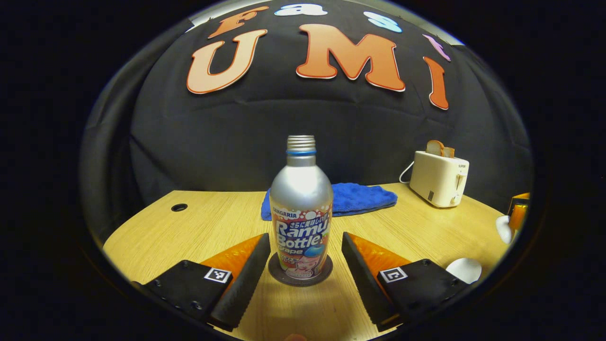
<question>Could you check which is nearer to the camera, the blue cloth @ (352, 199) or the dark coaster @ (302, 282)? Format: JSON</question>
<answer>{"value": "dark coaster"}</answer>
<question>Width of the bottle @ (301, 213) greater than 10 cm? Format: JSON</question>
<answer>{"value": false}</answer>
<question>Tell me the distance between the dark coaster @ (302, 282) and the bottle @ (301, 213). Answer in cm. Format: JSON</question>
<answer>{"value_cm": 11.9}</answer>
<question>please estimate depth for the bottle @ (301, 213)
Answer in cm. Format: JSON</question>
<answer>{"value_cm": 11.2}</answer>
